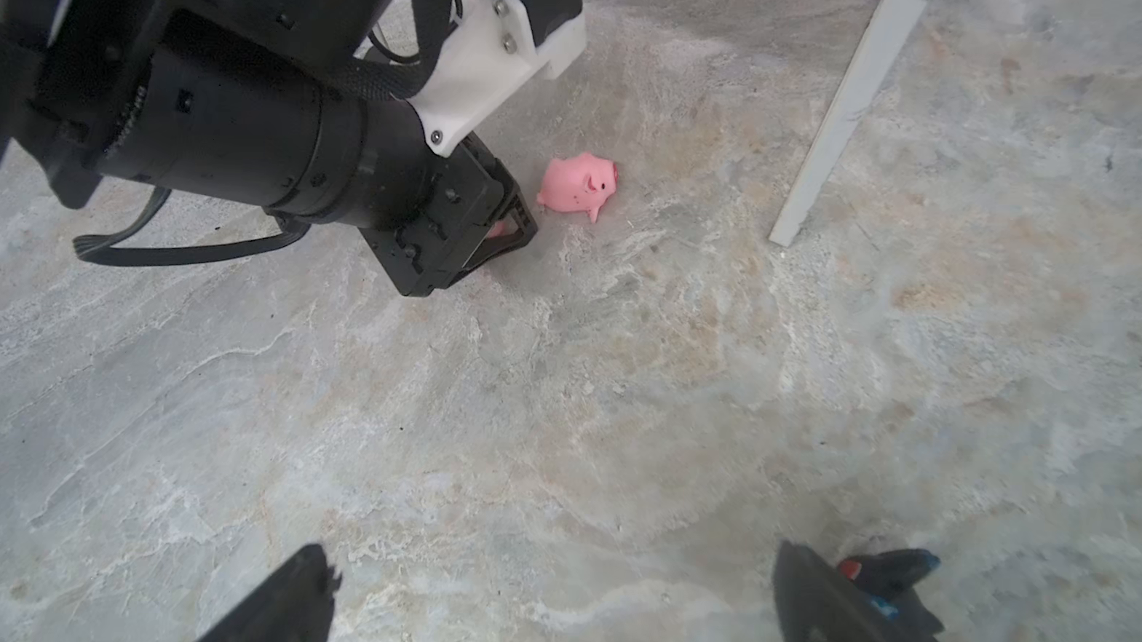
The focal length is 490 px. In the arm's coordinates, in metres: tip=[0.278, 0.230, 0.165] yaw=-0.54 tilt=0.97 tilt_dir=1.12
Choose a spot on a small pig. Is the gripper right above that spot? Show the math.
Small pig: pixel (579, 181)
Spot straight below the gripper: (603, 579)
Error right in the picture ~ -0.007 m
Error up in the picture ~ 0.193 m
Picture right, in the arm's axes = (cos(yaw), sin(yaw)) = (cos(-0.54), sin(-0.54)) = (0.858, -0.514)
Picture up, in the arm's axes = (-sin(yaw), cos(yaw)) = (0.514, 0.858)
Move = error right * picture right + error up * picture up = -0.007 * (0.858, -0.514) + 0.193 * (0.514, 0.858) = (0.093, 0.169) m
Goal = tip + move = (0.278, 0.230) + (0.093, 0.169) = (0.371, 0.399) m
Distance to move = sqrt(0.093**2 + 0.169**2) = 0.193 m
Lined up (within 0.02 m)? 0.193 >= 0.02, so no
